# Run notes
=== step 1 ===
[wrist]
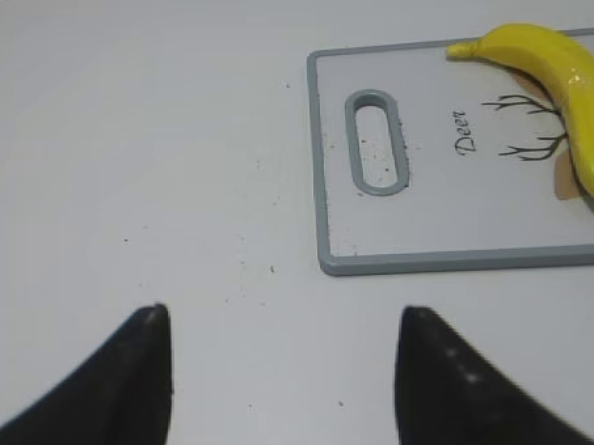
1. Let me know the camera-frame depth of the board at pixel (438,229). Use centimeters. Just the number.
41.8
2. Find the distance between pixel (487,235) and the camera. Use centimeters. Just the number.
41.3
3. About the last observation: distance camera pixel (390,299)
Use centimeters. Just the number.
39.7
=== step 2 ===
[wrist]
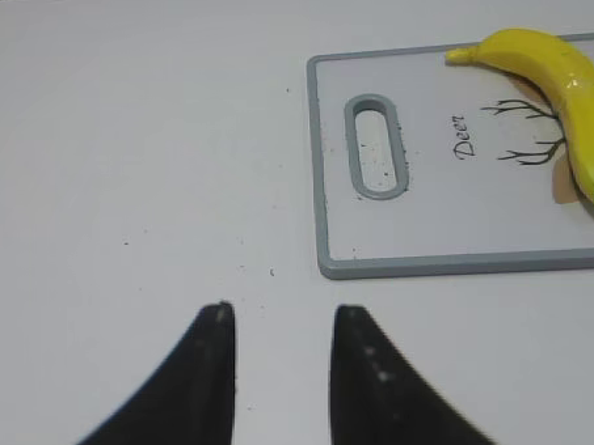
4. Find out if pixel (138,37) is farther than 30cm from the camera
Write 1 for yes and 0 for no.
1
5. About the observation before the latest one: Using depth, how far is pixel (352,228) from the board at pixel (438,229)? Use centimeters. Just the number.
5.4
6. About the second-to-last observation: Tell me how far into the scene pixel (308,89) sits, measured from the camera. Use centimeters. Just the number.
51.3
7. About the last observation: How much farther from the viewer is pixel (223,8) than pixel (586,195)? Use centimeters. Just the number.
20.2
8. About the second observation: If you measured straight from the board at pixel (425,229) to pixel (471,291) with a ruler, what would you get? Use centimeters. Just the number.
4.9
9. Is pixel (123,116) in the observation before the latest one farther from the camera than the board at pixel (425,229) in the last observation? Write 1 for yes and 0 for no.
1
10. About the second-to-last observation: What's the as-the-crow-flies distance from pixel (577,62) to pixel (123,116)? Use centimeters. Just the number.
34.5
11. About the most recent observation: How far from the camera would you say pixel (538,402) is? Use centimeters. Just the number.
35.6
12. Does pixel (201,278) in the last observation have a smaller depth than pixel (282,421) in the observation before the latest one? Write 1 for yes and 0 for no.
0
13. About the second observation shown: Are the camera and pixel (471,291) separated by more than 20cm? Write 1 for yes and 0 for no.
1
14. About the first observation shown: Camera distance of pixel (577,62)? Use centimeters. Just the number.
46.2
